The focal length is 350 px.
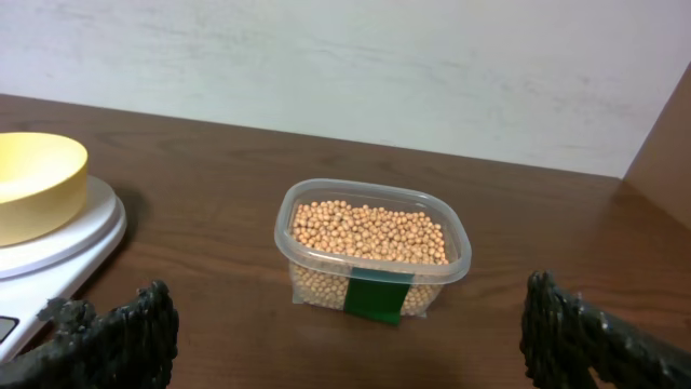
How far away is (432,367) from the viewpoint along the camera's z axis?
0.871 feet

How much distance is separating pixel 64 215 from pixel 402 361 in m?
0.288

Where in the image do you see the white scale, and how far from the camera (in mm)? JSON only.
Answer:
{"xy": [65, 243], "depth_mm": 274}

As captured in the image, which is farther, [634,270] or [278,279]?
[634,270]

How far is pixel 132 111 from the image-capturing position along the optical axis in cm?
59.7

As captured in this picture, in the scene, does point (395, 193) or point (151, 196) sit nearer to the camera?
point (395, 193)

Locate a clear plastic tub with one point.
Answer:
(374, 283)

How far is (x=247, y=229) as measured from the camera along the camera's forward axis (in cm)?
37.8

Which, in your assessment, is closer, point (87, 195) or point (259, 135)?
point (87, 195)

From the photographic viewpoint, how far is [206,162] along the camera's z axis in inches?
19.39

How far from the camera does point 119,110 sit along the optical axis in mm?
597

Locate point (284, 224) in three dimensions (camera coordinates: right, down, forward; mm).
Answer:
(-46, 25, 278)

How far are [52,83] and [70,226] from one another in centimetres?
42.6

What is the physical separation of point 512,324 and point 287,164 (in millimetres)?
349

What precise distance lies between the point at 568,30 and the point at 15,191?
72.6cm

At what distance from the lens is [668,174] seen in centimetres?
59.4

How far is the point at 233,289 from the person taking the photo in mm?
307

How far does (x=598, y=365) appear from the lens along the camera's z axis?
0.063 metres

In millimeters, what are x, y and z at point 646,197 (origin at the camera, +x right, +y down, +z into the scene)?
(545, 8, 622)

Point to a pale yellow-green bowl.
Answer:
(32, 184)
